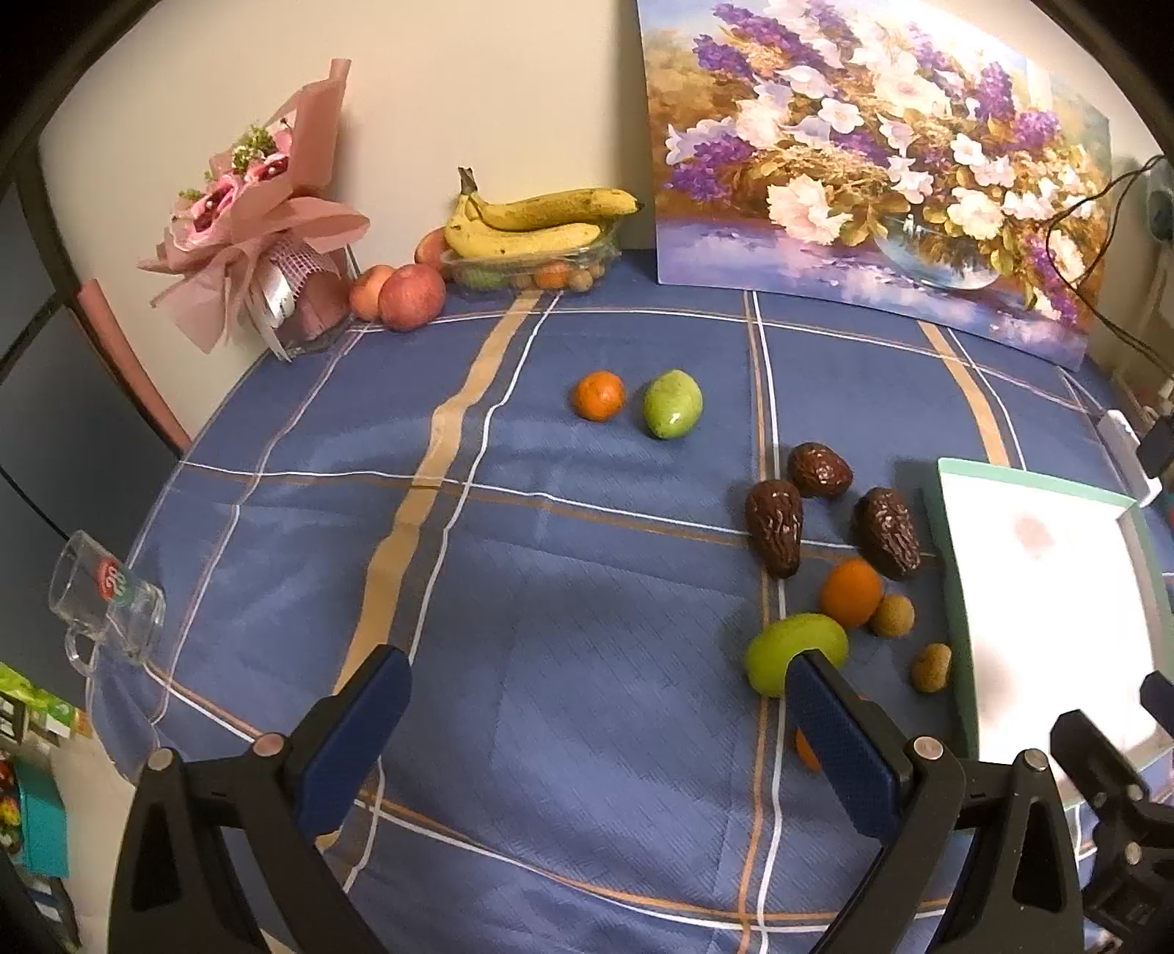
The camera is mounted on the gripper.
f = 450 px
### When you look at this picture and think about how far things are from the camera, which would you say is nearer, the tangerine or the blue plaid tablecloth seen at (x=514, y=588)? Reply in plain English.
The closer one is the blue plaid tablecloth.

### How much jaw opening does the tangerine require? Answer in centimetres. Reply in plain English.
Roughly 3.7cm.

